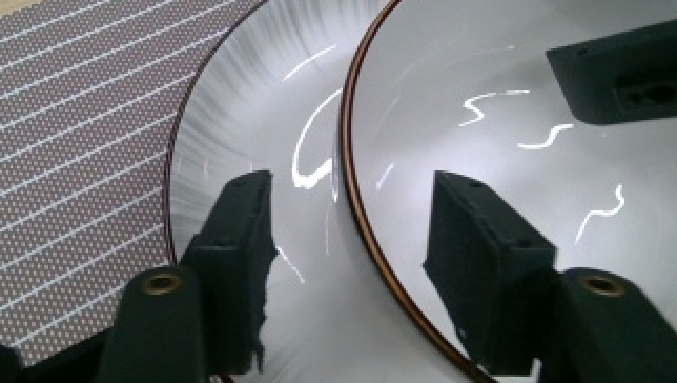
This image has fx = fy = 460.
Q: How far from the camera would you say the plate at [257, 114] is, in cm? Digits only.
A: 16.4
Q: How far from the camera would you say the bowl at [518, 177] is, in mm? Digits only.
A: 173
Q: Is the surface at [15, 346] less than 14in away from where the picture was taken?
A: yes
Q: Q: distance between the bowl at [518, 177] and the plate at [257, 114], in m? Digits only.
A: 0.099
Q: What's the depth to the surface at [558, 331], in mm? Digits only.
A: 70
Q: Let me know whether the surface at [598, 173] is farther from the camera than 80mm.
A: yes
